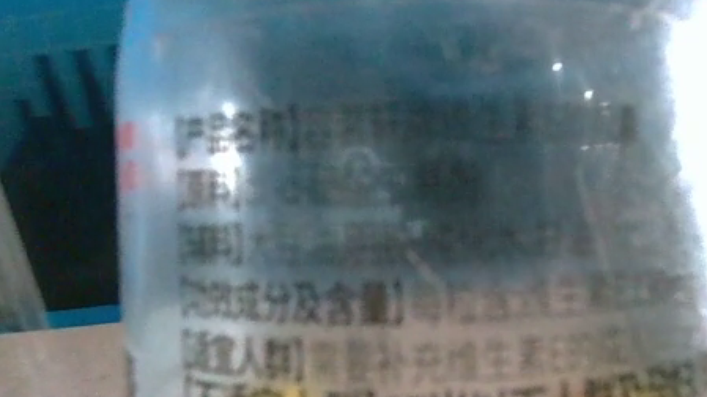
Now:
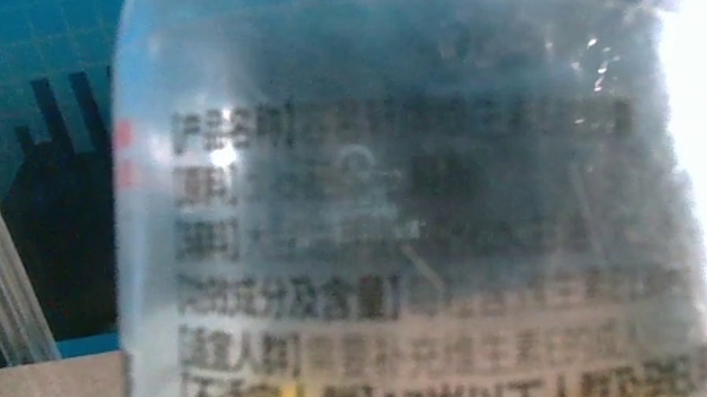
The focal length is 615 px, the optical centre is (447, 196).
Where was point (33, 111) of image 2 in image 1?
[34, 85]
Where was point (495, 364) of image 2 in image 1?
moved
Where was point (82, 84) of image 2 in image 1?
[84, 61]
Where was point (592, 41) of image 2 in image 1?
moved
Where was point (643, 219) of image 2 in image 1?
moved
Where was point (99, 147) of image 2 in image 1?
[98, 124]
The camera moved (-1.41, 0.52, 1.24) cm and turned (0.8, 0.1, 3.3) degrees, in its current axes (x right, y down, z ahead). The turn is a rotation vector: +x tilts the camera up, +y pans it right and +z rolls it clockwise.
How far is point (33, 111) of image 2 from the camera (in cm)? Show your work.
In image 1: (34, 85)
Lens distortion: small
With the camera's turn undone = (34, 85) rotated by (-0.8, -0.1, -3.3) degrees = (28, 118)
Parallax in y = 118 - 111 = 7 px, too small to triangulate
Estimated depth ≈ 65.9 cm
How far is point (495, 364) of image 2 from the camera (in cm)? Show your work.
In image 1: it moved, so can't triangulate
Estimated depth ≈ 4.8 cm
